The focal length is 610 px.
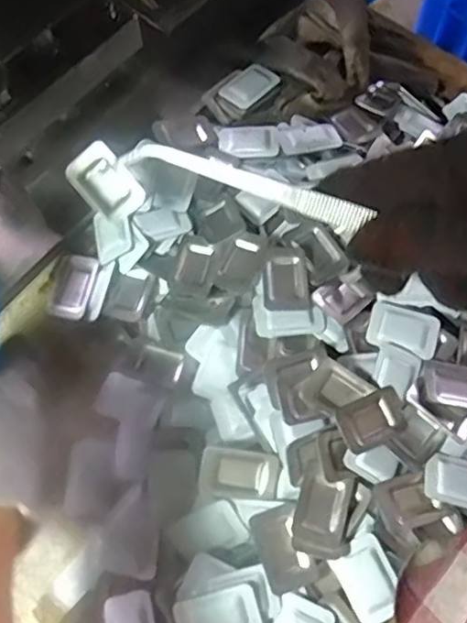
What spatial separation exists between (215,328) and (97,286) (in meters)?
0.080

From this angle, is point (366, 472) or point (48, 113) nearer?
point (366, 472)

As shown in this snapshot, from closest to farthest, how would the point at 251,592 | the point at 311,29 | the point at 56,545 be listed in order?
the point at 251,592 → the point at 56,545 → the point at 311,29

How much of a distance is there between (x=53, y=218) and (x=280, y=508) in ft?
0.707

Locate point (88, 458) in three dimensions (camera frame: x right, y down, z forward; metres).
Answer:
(-0.083, 0.085, 0.352)

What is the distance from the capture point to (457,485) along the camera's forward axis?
319mm

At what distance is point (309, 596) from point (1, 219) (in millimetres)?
288

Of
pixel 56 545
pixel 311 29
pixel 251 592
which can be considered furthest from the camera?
pixel 311 29

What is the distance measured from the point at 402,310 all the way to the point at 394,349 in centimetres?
2.6

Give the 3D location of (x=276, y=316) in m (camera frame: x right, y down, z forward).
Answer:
(0.025, 0.003, 0.347)

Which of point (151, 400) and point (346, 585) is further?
point (151, 400)

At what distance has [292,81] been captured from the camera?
413mm

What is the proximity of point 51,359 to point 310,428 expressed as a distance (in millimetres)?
162

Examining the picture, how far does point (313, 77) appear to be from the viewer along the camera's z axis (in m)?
0.393

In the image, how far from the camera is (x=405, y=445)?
32.6 centimetres

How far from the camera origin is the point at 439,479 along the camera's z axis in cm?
31.9

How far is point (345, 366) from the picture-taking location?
1.115ft

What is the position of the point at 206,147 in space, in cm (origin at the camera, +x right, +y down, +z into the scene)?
(-1.8, -11.0, 40.8)

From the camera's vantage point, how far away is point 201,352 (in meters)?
0.357

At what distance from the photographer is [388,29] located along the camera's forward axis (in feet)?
1.535

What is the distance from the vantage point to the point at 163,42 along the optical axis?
42.1 cm

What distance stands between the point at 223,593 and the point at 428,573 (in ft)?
0.324

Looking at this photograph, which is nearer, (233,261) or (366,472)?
(366,472)
